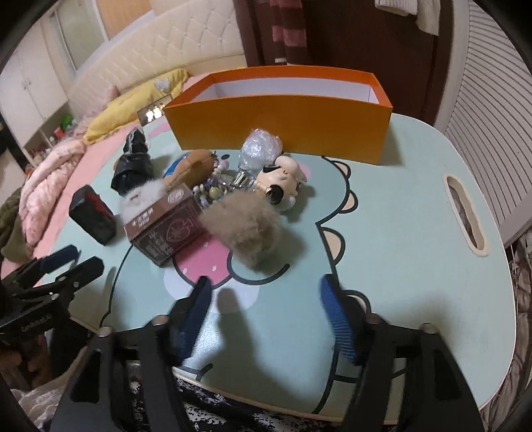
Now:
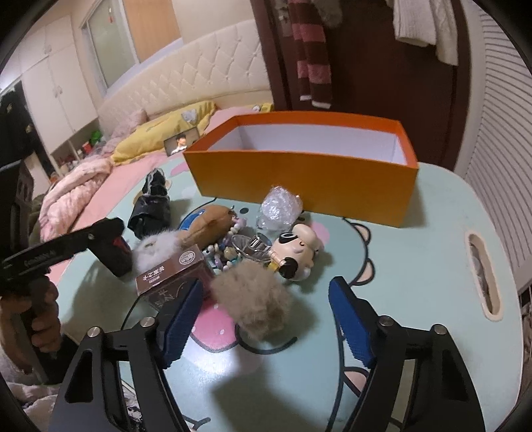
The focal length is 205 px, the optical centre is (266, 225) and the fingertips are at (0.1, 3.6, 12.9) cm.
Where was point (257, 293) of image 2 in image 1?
[247, 212]
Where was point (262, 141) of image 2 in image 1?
[239, 93]
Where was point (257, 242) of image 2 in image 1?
[242, 177]
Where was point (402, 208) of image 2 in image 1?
[378, 146]
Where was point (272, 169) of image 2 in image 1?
[251, 114]
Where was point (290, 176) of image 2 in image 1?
[269, 120]
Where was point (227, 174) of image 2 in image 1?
[206, 124]
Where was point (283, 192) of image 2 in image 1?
[264, 133]
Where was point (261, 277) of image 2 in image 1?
[249, 200]
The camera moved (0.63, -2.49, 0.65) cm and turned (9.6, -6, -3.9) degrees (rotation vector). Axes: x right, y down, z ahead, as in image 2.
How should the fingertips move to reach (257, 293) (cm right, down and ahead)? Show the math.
In image 1: (247, 212)
Lens distortion: small
With the camera's turn undone = (247, 212) rotated by (-9.6, 6, 3.9) degrees = (268, 246)
Disparity in y = 246 − 293 = -47 px
Pixels from centre = 246 − 225 = 21 px
Depth = (focal length × move down − pixels from centre × move ahead) ÷ disparity = (205 × (-2.49) − 21 × 0.65) ÷ (-47) = (-510.45 − 13.65) ÷ (-47) = -524.1 ÷ (-47) = 11.2 cm
Right of the camera = (x − centre x) × depth ÷ focal length = (257 − 266) × 11.2 ÷ 205 = -0.5 cm
Down from the camera = (y − centre y) × depth ÷ focal length = (293 − 225) × 11.2 ÷ 205 = 3.7 cm
From the fingertips = (right, down, depth) − fingertips = (-0.5, 3.7, 11.2) − (0.1, 3.6, 12.9) = (-0.6, 0.1, -1.7) cm
Is that point where the fingertips would close? yes
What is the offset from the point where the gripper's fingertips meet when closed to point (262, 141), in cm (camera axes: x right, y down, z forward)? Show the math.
In image 1: (239, 93)
Lens distortion: too large to triangulate
Depth by eye ≈ 30.2 cm
Right of the camera ≈ -0.5 cm
Down from the camera ≈ -13.2 cm
From the fingertips = (right, down, depth) − fingertips = (-0.5, -13.2, 30.2) − (0.1, 3.6, 12.9) = (-0.6, -16.8, 17.3) cm
Is that point where the fingertips would close? no
